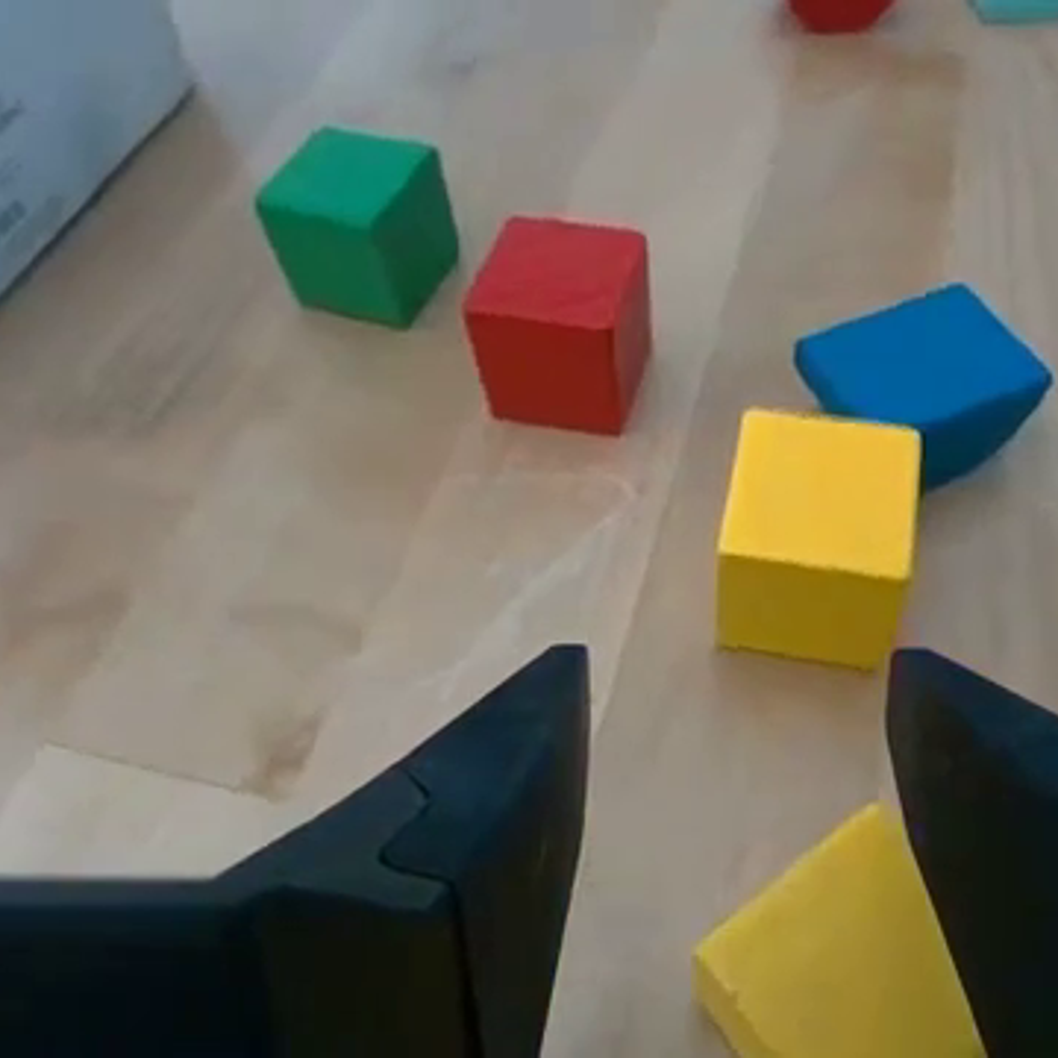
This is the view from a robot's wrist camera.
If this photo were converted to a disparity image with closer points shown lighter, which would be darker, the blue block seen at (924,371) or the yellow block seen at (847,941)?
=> The blue block
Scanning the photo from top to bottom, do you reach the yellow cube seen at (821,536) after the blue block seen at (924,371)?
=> Yes
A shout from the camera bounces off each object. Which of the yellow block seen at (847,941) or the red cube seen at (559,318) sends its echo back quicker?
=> The yellow block
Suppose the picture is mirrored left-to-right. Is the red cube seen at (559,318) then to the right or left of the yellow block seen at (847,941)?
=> Right
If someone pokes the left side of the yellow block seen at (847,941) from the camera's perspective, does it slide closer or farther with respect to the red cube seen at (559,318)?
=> Farther
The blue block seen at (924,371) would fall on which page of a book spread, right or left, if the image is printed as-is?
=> Right
